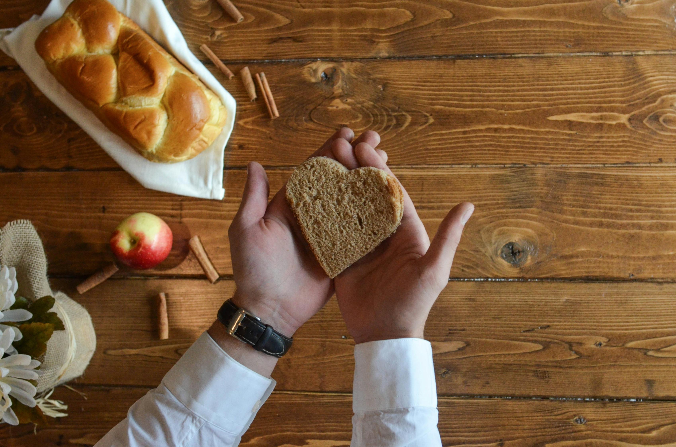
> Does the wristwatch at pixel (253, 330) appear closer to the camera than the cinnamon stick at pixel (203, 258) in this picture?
yes
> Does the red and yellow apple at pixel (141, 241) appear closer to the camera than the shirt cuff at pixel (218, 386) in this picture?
no
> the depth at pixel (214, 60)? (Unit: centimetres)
approx. 63.0 cm
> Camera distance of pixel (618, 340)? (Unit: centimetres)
approx. 60.2 cm
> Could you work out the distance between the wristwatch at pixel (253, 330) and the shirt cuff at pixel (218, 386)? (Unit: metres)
approx. 0.055 m
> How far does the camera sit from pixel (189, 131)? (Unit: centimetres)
approx. 57.7 cm
